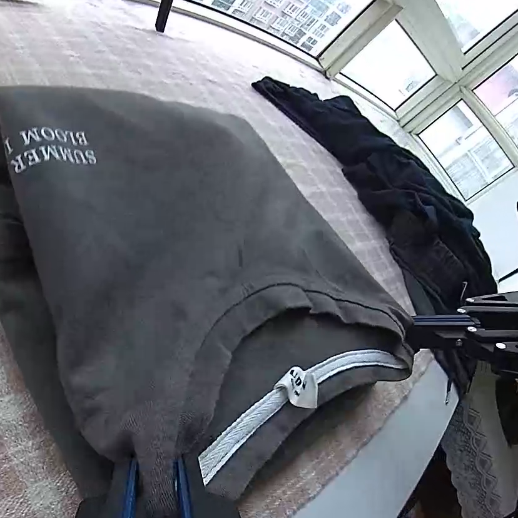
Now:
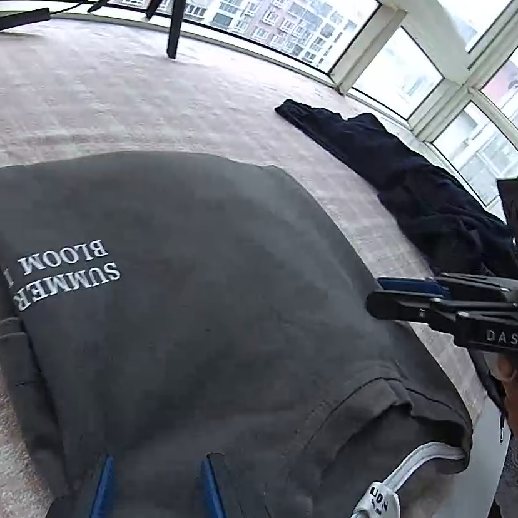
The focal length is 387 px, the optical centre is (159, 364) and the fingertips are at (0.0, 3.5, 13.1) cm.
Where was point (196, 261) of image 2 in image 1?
[158, 167]
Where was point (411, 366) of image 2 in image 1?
[348, 280]
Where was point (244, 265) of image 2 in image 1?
[200, 179]
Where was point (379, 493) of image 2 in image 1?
[298, 376]
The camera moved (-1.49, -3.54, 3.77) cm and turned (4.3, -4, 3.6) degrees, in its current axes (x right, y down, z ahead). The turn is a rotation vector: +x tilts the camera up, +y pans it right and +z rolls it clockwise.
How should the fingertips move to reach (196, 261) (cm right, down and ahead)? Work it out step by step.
Match in image 1: (158, 167)
Lens distortion: too large to triangulate
Estimated depth: about 16.7 cm
Right of the camera: about 1.6 cm
Down from the camera: about -4.6 cm
From the fingertips = (right, down, depth) - fingertips = (1.6, -4.6, 16.7) - (0.0, 3.5, 13.1) = (1.6, -8.1, 3.6) cm
Between the fingers? no
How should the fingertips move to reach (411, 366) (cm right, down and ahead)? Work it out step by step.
Match in image 1: (348, 280)
Lens distortion: too large to triangulate
Estimated depth: about 19.8 cm
Right of the camera: about 15.3 cm
Down from the camera: about 0.1 cm
From the fingertips = (right, down, depth) - fingertips = (15.3, 0.1, 19.8) - (0.0, 3.5, 13.1) = (15.3, -3.4, 6.7) cm
Between the fingers? no
